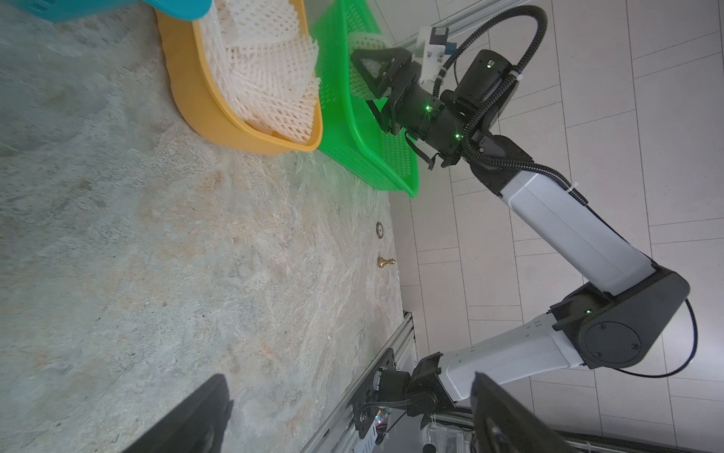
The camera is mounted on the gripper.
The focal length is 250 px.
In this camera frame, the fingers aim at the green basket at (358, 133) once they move up.
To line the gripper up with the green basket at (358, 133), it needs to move 0.3 inches right.
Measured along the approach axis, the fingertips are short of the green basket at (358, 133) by 12.0 inches.
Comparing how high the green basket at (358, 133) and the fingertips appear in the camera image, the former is higher.
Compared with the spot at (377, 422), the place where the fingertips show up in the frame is higher.
